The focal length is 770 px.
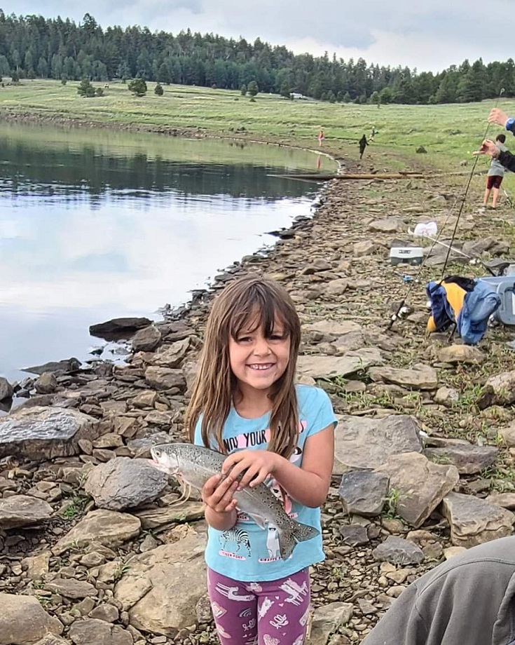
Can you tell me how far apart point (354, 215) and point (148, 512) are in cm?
1822

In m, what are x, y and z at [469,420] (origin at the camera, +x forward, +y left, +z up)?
(6.14, -1.68, -0.78)

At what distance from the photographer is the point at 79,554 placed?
4.34 meters

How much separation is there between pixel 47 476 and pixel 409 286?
7.09 m

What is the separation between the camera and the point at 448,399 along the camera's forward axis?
6.57 m

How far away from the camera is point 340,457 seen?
207 inches

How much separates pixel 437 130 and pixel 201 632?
57.3m

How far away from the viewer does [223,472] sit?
2283 millimetres

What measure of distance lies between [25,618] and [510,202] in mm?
18203

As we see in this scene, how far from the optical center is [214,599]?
8.94ft

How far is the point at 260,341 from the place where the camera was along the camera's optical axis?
252 centimetres

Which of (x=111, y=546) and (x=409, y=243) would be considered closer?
(x=111, y=546)

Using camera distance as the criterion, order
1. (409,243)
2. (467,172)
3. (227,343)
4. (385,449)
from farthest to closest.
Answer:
1. (467,172)
2. (409,243)
3. (385,449)
4. (227,343)

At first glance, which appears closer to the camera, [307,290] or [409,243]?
[307,290]

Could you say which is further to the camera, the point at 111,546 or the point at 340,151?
the point at 340,151

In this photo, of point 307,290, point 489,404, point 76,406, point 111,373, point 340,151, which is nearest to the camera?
point 489,404

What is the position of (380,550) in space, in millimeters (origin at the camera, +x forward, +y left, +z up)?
(4223, -671, -1248)

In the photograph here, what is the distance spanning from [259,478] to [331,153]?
47850mm

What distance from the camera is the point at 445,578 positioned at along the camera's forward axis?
1.46 meters

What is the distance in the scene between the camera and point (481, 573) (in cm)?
142

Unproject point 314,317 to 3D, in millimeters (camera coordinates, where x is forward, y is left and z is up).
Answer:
(10188, -759, 69)

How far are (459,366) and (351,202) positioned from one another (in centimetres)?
1873

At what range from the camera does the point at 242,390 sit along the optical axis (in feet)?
8.73
